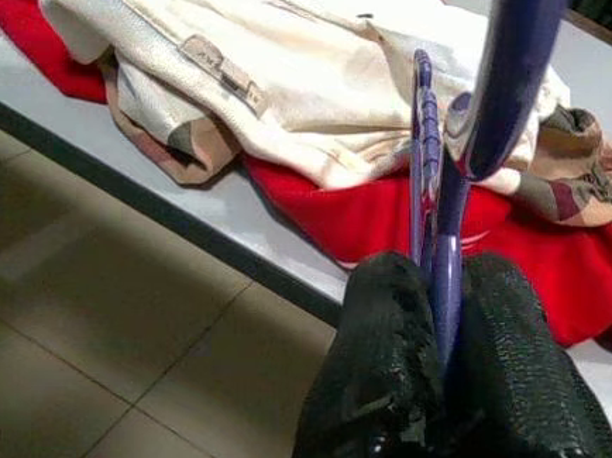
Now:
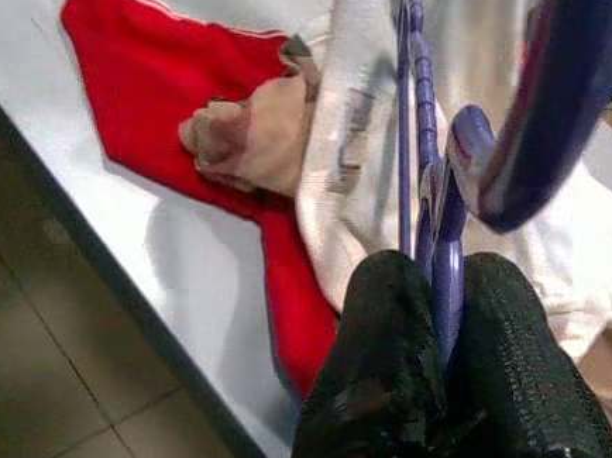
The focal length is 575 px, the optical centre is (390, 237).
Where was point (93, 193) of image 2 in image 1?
[68, 124]
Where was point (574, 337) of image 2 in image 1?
hidden
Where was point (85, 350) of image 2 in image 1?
[80, 346]
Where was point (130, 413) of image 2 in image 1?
[145, 387]
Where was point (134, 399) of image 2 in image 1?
[144, 374]
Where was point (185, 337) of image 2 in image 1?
[192, 209]
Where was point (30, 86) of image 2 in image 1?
out of view
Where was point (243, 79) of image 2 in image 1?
hidden
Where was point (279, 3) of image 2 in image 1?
out of view
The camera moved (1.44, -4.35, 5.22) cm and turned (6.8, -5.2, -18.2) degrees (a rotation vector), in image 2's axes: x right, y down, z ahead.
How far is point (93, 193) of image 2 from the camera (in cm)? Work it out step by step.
Match in image 1: (68, 124)
Lens distortion: small
Corrected for the turn = (68, 124) rotated by (-6.8, 5.2, 18.2) degrees = (176, 115)
Disparity in x = 176 - 93 = 83 px
Pixels from centre = 176 - 390 = -214 px
Depth = (focal length * move right - pixels from centre * move ahead) / disparity = (575 * 1.44 - (-214) * 5.22) / 83 = (828 - (-1117.08)) / 83 = 1945.08 / 83 = 23.4 cm
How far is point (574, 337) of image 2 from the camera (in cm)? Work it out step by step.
Match in image 1: hidden, so can't triangulate
Depth: about 29.6 cm
